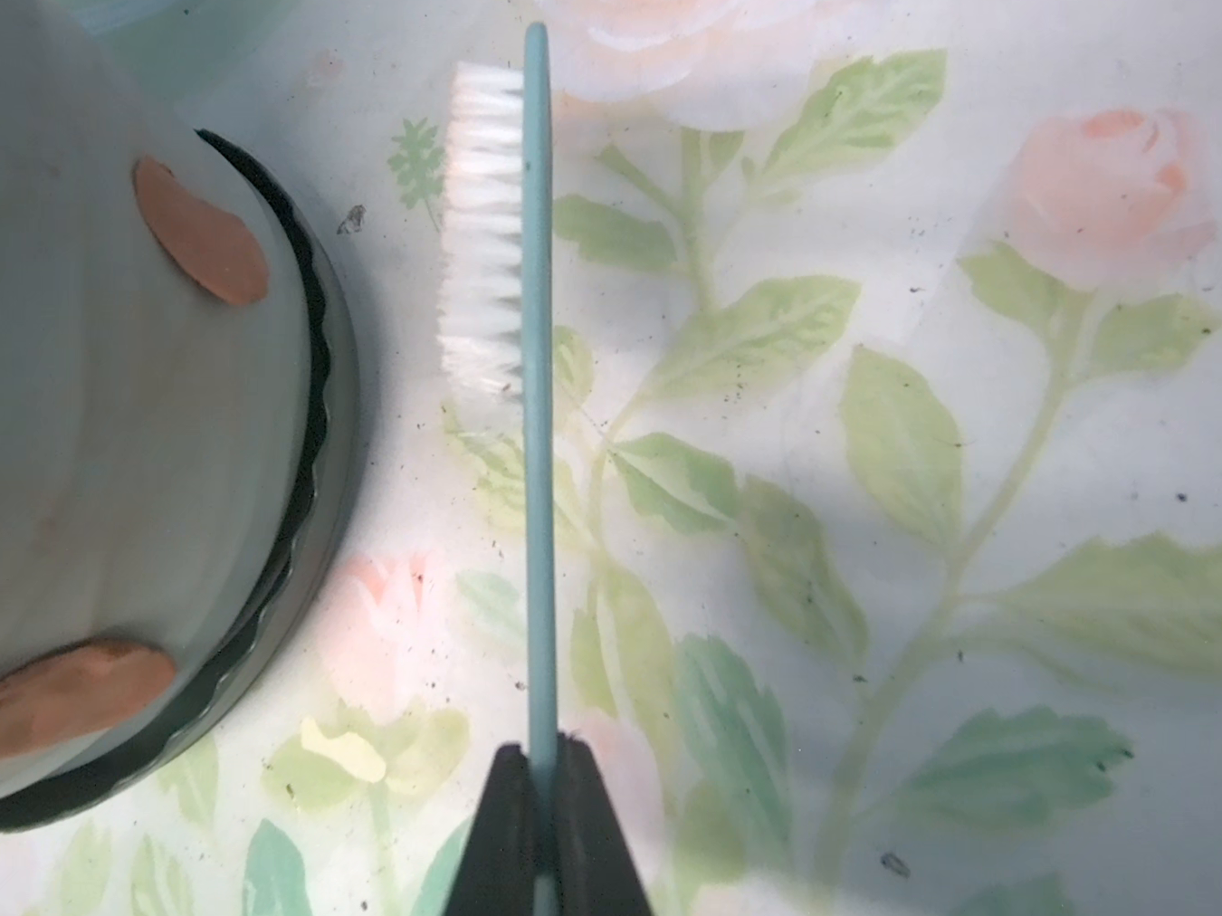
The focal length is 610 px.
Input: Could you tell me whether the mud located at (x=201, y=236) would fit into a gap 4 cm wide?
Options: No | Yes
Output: Yes
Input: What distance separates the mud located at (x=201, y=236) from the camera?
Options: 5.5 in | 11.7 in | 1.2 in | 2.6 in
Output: 5.5 in
